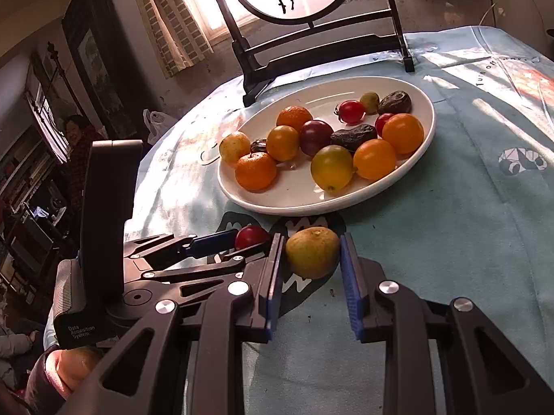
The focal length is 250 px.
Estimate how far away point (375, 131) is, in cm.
23.6
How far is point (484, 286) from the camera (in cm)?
12.3
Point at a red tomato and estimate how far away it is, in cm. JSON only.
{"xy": [251, 234], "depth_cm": 20.2}
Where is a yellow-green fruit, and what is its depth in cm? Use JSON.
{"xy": [314, 249], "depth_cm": 11.1}
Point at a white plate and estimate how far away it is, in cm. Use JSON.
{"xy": [293, 194], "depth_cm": 24.5}
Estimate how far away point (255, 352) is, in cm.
14.4
